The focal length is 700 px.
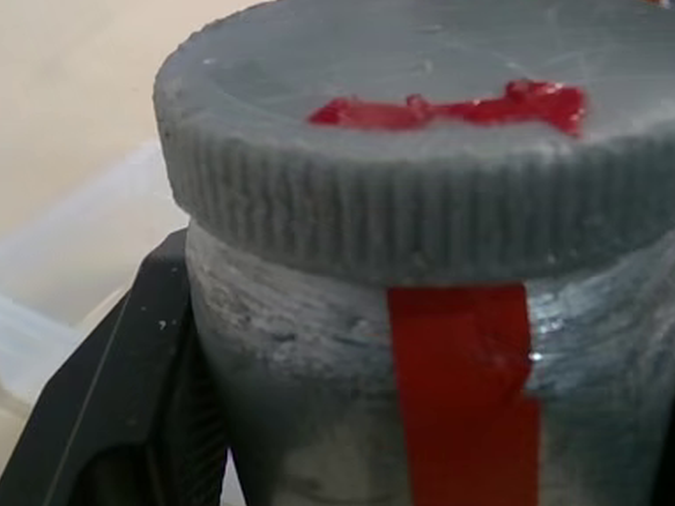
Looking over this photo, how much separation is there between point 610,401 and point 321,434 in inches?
0.96

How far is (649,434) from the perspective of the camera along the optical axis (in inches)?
2.47

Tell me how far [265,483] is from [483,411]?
25mm

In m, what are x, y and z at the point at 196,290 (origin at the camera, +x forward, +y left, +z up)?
(0.066, 0.013, -0.003)

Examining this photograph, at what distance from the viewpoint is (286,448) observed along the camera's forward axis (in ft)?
0.211

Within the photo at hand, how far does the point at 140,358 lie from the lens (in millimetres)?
66

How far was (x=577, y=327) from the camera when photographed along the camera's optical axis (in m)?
0.055

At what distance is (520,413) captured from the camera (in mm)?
57

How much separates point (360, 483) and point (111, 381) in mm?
24

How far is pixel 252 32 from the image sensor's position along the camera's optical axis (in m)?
0.071

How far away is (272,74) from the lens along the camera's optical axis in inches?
2.47

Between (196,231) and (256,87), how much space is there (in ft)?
0.047

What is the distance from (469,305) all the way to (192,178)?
0.081 feet

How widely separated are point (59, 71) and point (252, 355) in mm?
407

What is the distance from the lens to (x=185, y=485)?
0.223ft

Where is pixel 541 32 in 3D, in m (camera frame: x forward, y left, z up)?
(0.067, -0.020, 0.022)

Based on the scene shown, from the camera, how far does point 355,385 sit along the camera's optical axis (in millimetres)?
58

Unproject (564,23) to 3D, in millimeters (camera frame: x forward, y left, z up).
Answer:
(68, -23, 23)
